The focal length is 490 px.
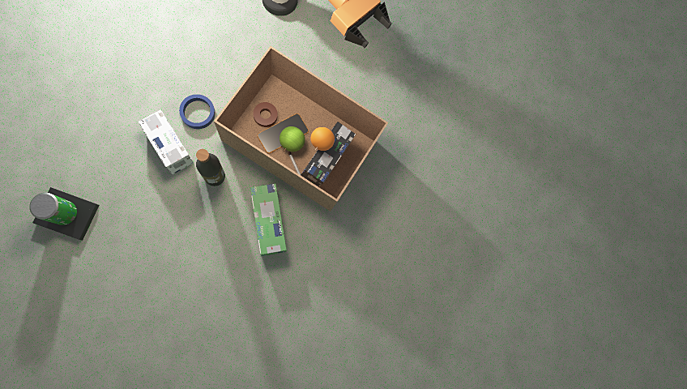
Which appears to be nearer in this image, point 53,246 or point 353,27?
point 353,27

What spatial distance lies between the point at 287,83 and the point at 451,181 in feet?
1.91

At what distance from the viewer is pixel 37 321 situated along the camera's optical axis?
1.28 metres

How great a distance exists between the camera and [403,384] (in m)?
1.37

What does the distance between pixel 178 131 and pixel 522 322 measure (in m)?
1.15

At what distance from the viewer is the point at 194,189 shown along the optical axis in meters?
1.39

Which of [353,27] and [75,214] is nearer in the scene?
[353,27]

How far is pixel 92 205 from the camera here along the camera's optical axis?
4.341 feet

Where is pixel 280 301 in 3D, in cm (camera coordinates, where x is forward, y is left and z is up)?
(136.5, 17.5, -30.0)

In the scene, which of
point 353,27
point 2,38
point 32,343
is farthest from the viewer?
point 2,38

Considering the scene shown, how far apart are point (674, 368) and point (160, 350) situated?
4.934 ft

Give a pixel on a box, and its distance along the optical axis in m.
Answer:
(165, 142), 1.317 m

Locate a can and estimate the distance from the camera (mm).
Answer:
[53,209], 1193 mm

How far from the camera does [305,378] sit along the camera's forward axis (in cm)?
133.6

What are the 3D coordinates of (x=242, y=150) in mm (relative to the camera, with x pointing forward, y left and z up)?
(1376, 284, 124)

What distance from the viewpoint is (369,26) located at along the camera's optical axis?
1557 millimetres

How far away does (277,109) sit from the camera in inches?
57.59

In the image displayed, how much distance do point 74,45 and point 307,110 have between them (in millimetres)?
700

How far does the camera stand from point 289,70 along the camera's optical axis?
138.2 cm
